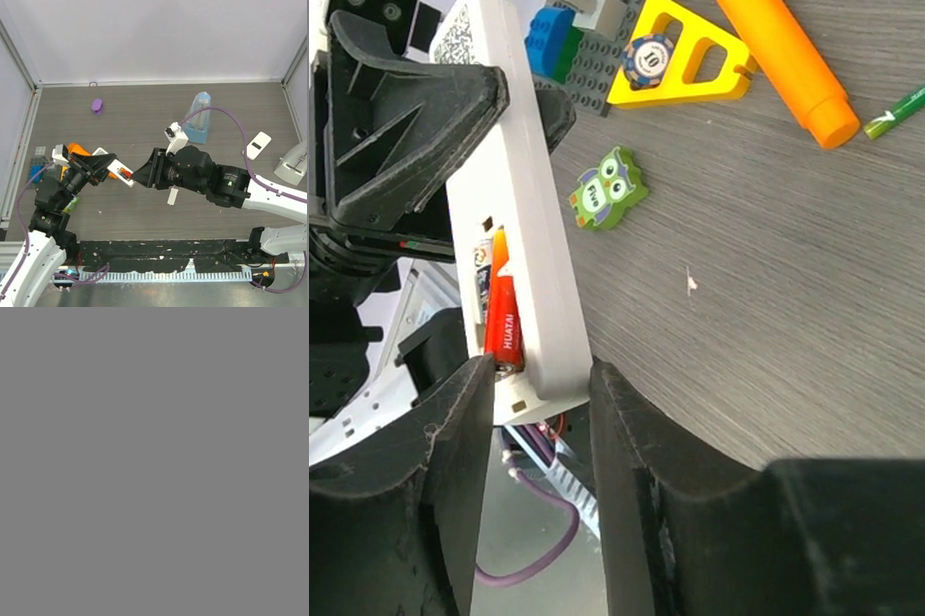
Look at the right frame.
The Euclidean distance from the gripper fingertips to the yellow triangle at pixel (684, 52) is 37.3 centimetres.
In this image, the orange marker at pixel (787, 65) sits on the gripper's right.
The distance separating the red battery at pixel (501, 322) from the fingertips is 1.8 centimetres.
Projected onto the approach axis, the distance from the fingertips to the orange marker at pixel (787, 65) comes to 26.5 centimetres.
